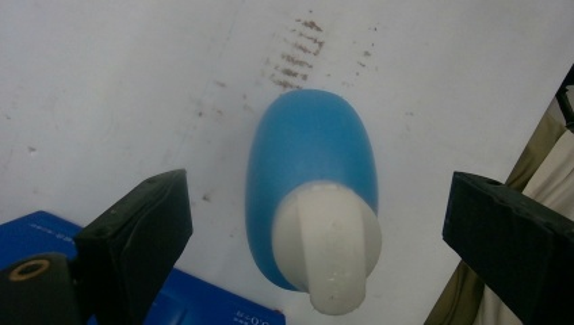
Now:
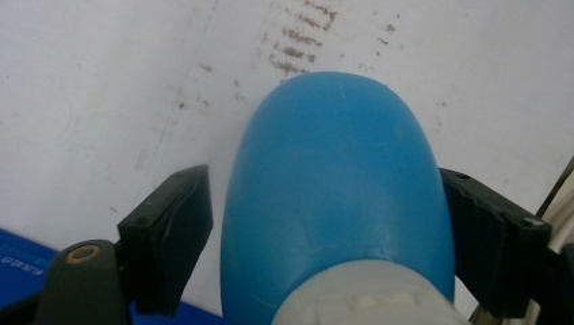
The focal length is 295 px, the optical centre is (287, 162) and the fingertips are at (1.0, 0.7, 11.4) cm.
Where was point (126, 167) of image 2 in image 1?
[154, 163]
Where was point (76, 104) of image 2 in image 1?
[116, 113]
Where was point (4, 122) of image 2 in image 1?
[59, 127]
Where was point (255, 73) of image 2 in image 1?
[259, 89]
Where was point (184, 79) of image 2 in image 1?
[203, 93]
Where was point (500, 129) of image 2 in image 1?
[458, 134]
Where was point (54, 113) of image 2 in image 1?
[99, 119]
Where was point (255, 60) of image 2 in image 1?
[259, 78]
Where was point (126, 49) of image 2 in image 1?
[158, 69]
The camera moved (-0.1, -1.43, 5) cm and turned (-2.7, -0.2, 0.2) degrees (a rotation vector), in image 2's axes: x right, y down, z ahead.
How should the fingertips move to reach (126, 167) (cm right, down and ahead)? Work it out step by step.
Match in image 1: (154, 163)
Lens distortion: small
With the camera's turn undone = (154, 163) rotated by (2.7, 0.2, -0.2) degrees = (155, 150)
Shift in x = 155 - 126 = 29 px
Pixels from centre = 155 - 287 = -132 px
Depth = (focal length * move right - pixels from centre * move ahead) / shift = (295 * (-0.1) - (-132) * 5) / 29 = (-29.5 - (-660)) / 29 = 630.5 / 29 = 21.7 cm
Right of the camera = (x - centre x) * depth / focal length = (126 - 287) * 21.7 / 295 = -11.8 cm
Down from the camera = (y - centre y) * depth / focal length = (167 - 162) * 21.7 / 295 = 0.4 cm
From the fingertips = (right, down, depth) - fingertips = (-11.8, 0.4, 21.7) - (1.0, 0.7, 11.4) = (-12.8, -0.3, 10.3) cm
Would the fingertips close on that exact spot? no
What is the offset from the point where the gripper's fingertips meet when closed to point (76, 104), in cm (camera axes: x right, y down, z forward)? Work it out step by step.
Match in image 1: (116, 113)
Lens distortion: small
With the camera's turn undone = (116, 113) rotated by (2.7, 0.2, -0.2) degrees = (116, 99)
Shift in x = 116 - 76 = 40 px
Pixels from centre = 116 - 287 = -171 px
Depth = (focal length * move right - pixels from centre * move ahead) / shift = (295 * (-0.1) - (-171) * 5) / 40 = (-29.5 - (-855)) / 40 = 825.5 / 40 = 20.6 cm
Right of the camera: about -14.9 cm
Down from the camera: about -4.1 cm
From the fingertips = (right, down, depth) - fingertips = (-14.9, -4.1, 20.6) - (1.0, 0.7, 11.4) = (-15.9, -4.8, 9.2) cm
Would the fingertips close on that exact spot? no
